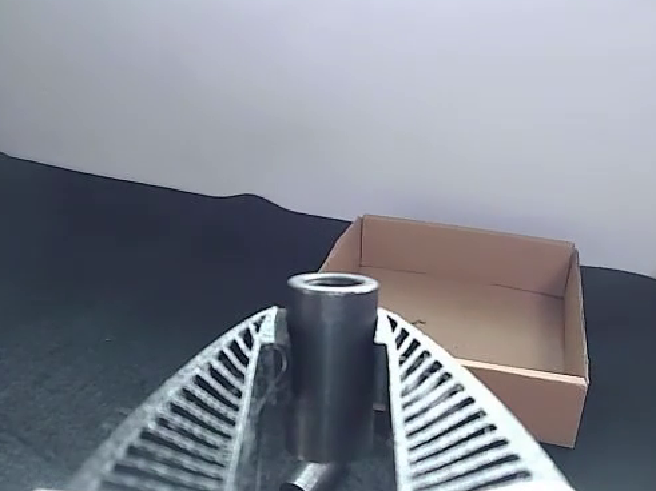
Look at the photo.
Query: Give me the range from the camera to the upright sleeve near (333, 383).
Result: Estimated at 12.0 cm.
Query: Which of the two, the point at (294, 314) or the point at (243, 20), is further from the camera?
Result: The point at (243, 20) is the farther one.
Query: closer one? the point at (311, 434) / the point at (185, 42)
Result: Looks like the point at (311, 434).
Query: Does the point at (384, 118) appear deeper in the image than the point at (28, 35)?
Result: No.
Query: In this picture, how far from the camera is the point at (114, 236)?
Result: That's 51.7 cm.
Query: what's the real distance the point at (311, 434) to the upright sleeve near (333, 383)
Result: I'd say 1.2 cm.
